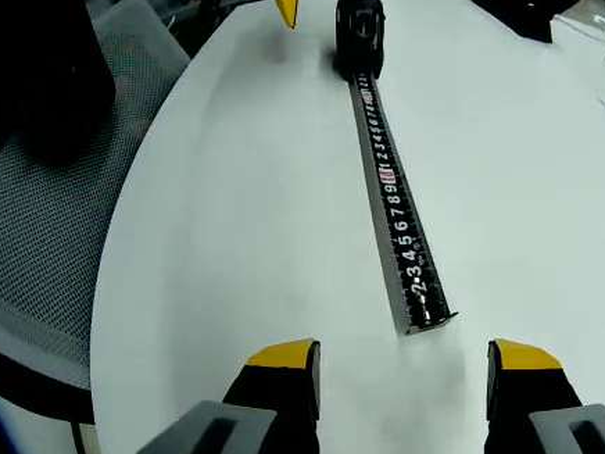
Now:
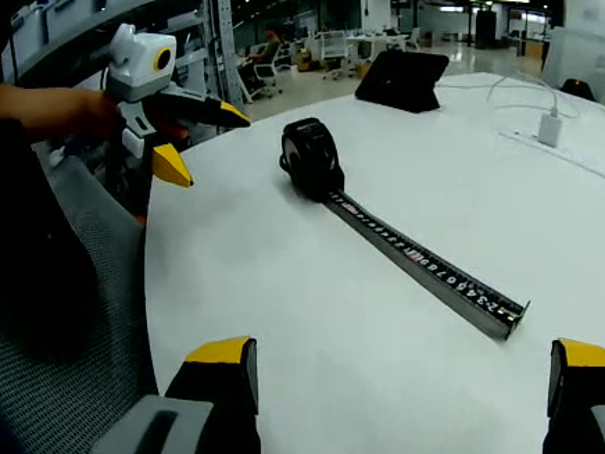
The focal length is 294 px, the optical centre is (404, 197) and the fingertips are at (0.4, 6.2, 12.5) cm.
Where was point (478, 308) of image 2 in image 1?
[399, 281]
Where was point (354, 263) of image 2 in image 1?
[333, 159]
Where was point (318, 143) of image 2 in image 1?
[359, 18]
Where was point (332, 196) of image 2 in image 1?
[360, 78]
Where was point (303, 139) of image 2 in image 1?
[349, 9]
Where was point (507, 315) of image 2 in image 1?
[426, 308]
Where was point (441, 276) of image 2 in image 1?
[393, 216]
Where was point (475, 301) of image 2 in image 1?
[403, 269]
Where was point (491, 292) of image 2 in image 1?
[431, 269]
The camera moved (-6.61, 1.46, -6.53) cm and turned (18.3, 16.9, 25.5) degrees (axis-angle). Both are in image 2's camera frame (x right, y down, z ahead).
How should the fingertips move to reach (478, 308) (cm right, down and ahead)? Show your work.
Match in image 1: (399, 281)
Lens distortion: small
Corrected for the turn = (399, 281) rotated by (-18.3, -16.9, -25.5) degrees = (372, 413)
Shift in x = 372 - 478 = -106 px
Pixels from centre = 372 - 404 = -32 px
Depth = (focal length × move right - pixels from centre × move ahead) / shift = (294 × (-6.61) - (-32) × (-6.53)) / (-106) = (-1943.34 - 208.96) / (-106) = -2152.3 / (-106) = 20.3 cm
Right of the camera ≈ 5.5 cm
Down from the camera ≈ 8.3 cm
From the fingertips = (right, down, depth) - fingertips = (5.5, 8.3, 20.3) - (0.4, 6.2, 12.5) = (5.1, 2.1, 7.8) cm
Would the fingertips close on that exact spot? no
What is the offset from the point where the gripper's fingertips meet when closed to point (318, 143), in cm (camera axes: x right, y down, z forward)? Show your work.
Match in image 1: (359, 18)
Lens distortion: too large to triangulate
Depth by eye ≈ 30.8 cm
Right of the camera ≈ -9.4 cm
Down from the camera ≈ -5.9 cm
From the fingertips = (right, down, depth) - fingertips = (-9.4, -5.9, 30.8) - (0.4, 6.2, 12.5) = (-9.8, -12.1, 18.3) cm
Would the fingertips close on that exact spot? no
